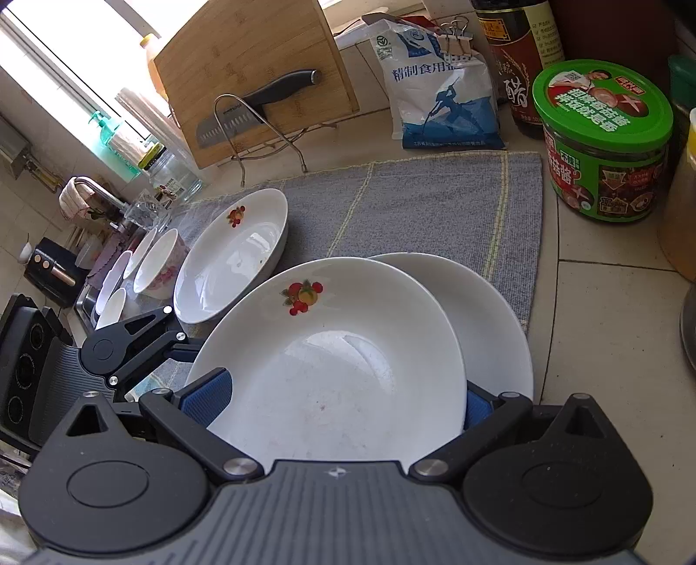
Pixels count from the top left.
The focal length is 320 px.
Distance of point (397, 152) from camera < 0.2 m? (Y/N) N.
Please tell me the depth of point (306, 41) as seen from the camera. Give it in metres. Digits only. 0.280
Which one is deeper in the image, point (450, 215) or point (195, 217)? point (195, 217)
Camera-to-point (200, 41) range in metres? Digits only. 0.339
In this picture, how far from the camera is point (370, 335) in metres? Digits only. 0.167
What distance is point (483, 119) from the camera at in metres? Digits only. 0.236
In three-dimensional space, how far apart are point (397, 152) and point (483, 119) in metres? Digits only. 0.112
